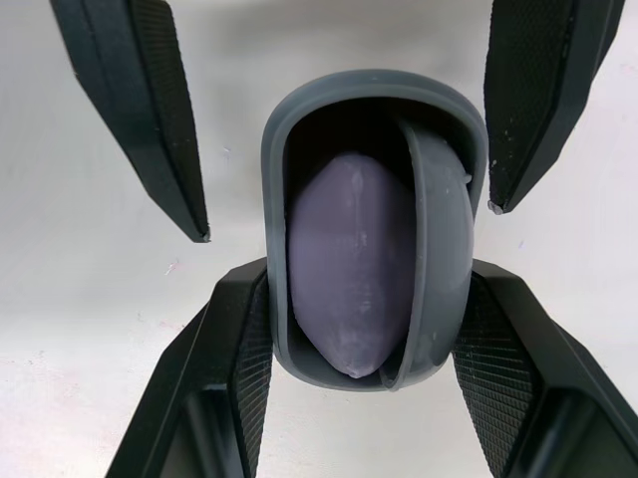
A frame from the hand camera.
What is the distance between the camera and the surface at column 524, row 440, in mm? About 61 millimetres
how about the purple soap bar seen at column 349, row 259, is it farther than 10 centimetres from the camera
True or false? False
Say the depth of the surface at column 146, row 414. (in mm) About 58 millimetres
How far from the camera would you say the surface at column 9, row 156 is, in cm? About 13.9 centimetres
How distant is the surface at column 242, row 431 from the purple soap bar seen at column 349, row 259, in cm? About 3.3 centimetres
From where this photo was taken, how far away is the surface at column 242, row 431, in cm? About 6.2 centimetres
